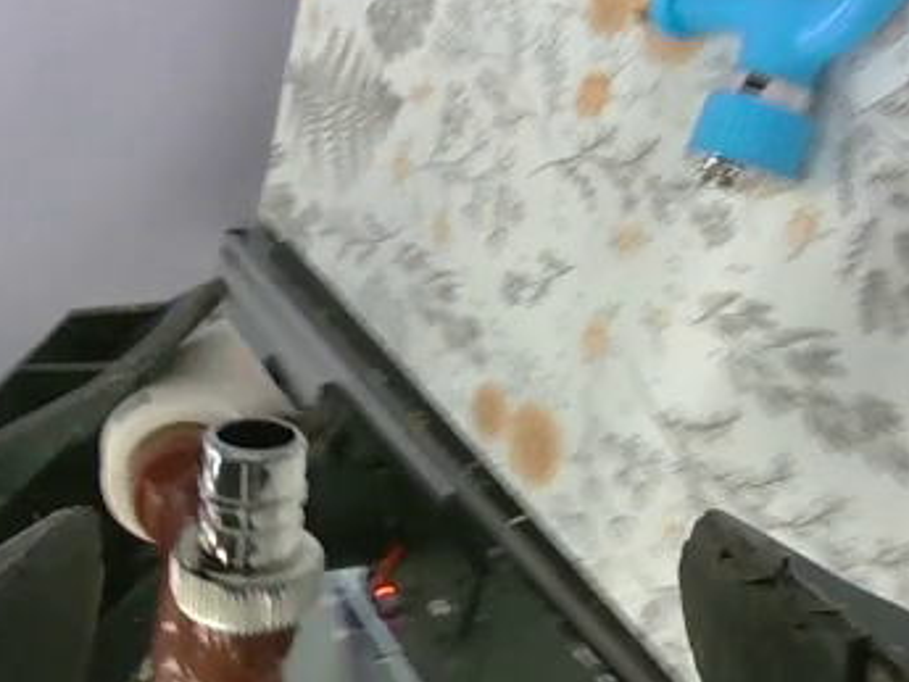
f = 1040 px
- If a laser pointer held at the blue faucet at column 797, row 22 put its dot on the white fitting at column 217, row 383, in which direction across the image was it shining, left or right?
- left
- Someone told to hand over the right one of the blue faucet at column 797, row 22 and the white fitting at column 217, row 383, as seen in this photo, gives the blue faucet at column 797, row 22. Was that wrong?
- no
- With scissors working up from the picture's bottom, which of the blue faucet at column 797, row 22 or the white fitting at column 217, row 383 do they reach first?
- the white fitting
